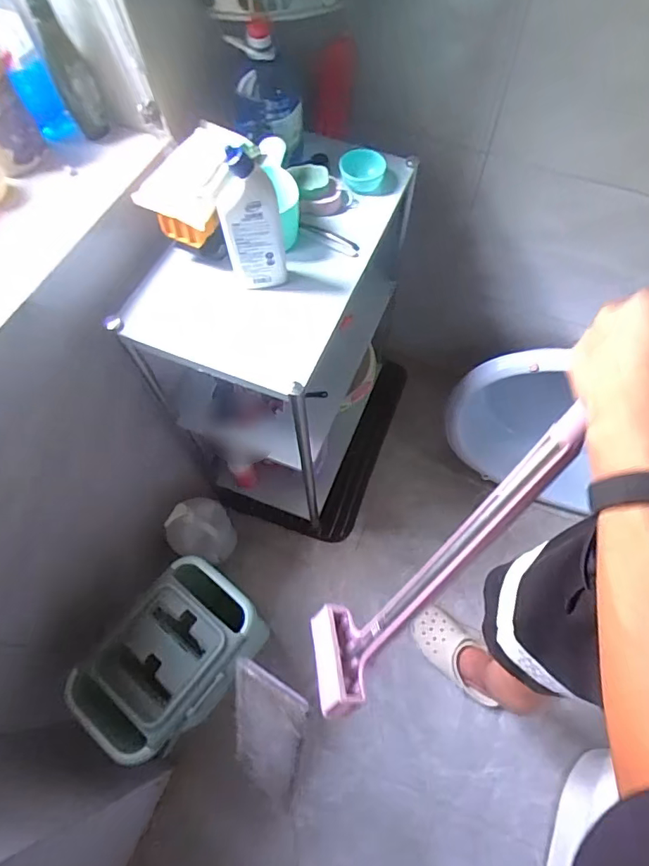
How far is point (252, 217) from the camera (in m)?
0.734
